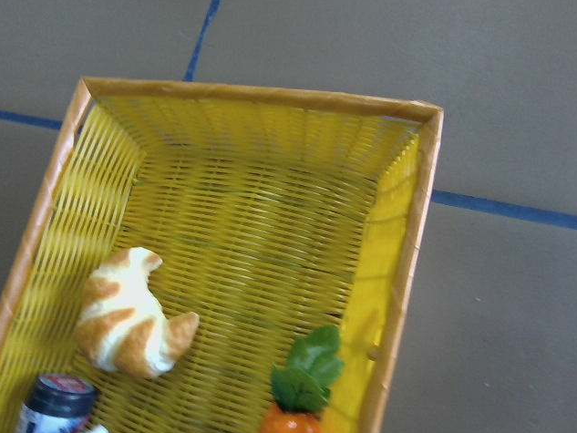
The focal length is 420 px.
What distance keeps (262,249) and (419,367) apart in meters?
0.144

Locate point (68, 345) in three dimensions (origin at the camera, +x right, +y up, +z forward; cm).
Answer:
(-18.3, -10.7, 35.3)

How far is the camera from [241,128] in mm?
338

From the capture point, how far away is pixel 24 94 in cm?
45.4

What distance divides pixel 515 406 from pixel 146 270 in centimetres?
28.2

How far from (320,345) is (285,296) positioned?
46 millimetres

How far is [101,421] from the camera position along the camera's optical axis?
0.334 metres

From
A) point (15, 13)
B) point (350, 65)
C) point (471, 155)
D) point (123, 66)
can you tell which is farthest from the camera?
point (15, 13)

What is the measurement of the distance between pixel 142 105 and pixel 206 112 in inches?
2.23

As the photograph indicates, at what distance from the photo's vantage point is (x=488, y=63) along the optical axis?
0.336m

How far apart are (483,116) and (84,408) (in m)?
0.377

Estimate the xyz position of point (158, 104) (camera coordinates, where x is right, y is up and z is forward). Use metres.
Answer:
(-0.105, 0.090, 0.339)

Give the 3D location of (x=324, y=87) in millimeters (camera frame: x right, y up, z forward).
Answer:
(32, 112, 367)

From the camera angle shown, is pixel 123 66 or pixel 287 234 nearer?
pixel 287 234

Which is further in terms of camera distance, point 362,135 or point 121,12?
point 121,12

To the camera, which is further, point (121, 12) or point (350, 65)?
point (121, 12)

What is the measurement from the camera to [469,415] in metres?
0.285

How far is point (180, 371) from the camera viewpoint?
1.078ft

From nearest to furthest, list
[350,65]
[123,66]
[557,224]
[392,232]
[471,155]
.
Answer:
1. [392,232]
2. [557,224]
3. [471,155]
4. [350,65]
5. [123,66]

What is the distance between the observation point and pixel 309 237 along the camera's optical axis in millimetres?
331

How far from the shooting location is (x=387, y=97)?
35.0cm

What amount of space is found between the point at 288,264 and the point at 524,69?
240 millimetres

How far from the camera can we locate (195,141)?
36.7 cm
